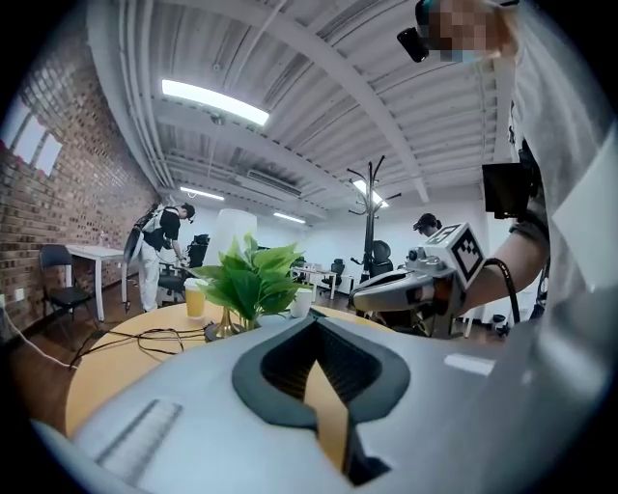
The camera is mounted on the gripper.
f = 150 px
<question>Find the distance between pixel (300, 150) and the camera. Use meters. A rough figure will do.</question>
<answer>2.5 metres</answer>
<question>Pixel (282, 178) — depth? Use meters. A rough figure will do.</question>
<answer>3.5 metres</answer>
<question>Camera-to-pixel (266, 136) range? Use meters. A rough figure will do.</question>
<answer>2.1 metres</answer>
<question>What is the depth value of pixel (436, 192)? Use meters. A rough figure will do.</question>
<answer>2.8 metres</answer>
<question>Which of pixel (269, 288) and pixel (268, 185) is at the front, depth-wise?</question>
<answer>pixel (269, 288)</answer>
